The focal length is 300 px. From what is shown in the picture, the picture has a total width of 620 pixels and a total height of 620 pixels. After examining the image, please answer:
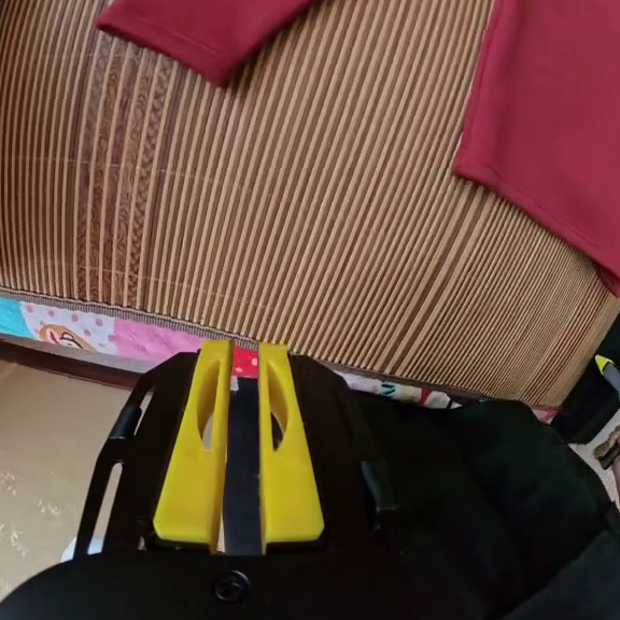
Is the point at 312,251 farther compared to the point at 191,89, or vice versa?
the point at 312,251

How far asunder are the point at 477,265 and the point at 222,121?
0.837 ft

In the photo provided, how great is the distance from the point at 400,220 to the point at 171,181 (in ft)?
0.587

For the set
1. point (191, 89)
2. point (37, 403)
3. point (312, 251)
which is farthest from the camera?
point (37, 403)

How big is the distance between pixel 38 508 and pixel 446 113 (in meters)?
1.059

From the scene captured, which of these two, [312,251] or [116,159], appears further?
[312,251]

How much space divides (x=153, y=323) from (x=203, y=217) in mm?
107

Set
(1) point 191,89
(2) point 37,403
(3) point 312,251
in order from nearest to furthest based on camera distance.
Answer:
(1) point 191,89, (3) point 312,251, (2) point 37,403

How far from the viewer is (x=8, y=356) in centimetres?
74.1

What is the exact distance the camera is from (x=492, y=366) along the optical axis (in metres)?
0.364

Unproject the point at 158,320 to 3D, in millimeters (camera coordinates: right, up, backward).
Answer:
(-133, -7, -245)

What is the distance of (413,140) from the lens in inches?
8.30

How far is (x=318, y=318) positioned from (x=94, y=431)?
90.0 centimetres

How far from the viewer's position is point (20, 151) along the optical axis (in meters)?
0.145

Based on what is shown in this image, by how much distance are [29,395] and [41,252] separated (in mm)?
922

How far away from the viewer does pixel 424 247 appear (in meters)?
0.258

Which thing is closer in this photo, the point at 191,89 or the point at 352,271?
the point at 191,89

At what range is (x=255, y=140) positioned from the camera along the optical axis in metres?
0.194

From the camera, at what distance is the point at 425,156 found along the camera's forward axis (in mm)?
219

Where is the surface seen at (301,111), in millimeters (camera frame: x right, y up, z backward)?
(1, 138, -190)

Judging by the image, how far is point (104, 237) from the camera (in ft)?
0.654

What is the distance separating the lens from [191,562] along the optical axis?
1.57 inches

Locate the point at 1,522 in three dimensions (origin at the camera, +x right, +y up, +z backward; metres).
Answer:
(-0.745, -0.516, -0.349)
